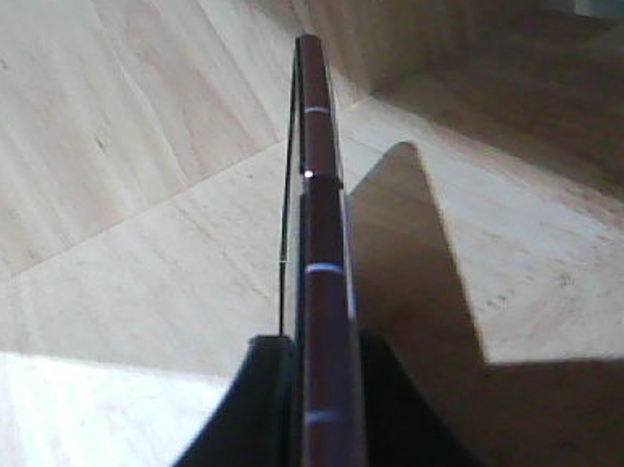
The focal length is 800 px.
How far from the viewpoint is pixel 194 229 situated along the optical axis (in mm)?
286

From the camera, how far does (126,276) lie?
27.3 centimetres

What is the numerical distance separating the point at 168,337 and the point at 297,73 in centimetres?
9.4

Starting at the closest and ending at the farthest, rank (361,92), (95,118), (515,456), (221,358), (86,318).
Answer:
(515,456)
(221,358)
(86,318)
(95,118)
(361,92)

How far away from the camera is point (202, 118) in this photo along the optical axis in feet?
1.01

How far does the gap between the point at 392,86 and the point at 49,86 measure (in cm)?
14.1

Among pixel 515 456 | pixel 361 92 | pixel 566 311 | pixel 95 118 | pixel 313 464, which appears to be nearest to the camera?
pixel 313 464

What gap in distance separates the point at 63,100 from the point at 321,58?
0.417 ft

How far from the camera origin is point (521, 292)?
0.670ft

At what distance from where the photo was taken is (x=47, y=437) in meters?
0.22

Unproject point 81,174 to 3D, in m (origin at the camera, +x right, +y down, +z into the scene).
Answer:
(-0.085, -0.022, 0.294)

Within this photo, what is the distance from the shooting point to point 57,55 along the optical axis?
0.28m

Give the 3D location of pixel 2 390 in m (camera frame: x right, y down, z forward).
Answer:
(-0.092, 0.046, 0.241)

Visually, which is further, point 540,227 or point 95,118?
point 95,118

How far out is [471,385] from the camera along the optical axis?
18.4 centimetres

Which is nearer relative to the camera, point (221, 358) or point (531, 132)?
point (221, 358)

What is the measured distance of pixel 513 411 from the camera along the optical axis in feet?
0.57

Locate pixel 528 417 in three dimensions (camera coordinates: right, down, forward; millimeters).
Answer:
(46, 39, 173)

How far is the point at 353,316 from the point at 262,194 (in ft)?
0.63

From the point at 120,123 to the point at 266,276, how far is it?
0.09 metres

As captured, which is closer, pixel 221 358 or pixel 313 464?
pixel 313 464

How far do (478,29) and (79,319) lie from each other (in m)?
0.21

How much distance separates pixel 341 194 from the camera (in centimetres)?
12.2
